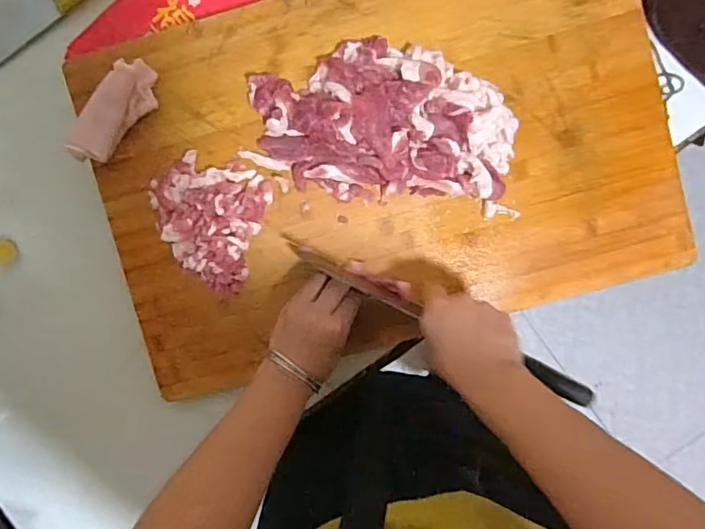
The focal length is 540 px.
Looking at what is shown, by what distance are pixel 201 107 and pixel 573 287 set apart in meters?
0.421

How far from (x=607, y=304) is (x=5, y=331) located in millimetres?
1240

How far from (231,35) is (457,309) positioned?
34.6 cm

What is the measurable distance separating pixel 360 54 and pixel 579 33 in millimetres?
219

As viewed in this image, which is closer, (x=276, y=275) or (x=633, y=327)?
(x=276, y=275)

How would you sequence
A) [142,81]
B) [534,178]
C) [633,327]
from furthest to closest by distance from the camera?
[633,327] → [534,178] → [142,81]

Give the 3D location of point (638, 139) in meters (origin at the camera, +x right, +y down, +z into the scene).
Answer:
(0.278, -0.124, 0.559)

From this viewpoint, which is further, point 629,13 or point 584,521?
point 629,13

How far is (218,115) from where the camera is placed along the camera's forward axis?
0.540 meters

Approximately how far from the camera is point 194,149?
0.543 metres

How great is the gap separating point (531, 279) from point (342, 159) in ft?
0.763

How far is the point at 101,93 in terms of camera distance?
50.3 cm

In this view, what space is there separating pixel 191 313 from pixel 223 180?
0.472 feet

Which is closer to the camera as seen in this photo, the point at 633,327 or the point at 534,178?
the point at 534,178

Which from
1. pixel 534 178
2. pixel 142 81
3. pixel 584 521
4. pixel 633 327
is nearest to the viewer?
pixel 584 521

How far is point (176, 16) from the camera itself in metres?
0.555

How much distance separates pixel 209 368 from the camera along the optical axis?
565mm

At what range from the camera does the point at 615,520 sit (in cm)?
35.7

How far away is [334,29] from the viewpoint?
0.536m

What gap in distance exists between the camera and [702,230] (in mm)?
1320

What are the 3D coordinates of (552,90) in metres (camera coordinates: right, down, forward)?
(0.196, -0.173, 0.556)

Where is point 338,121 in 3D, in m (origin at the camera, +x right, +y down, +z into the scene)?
(-0.015, -0.136, 0.510)

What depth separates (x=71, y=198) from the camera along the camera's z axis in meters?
0.580
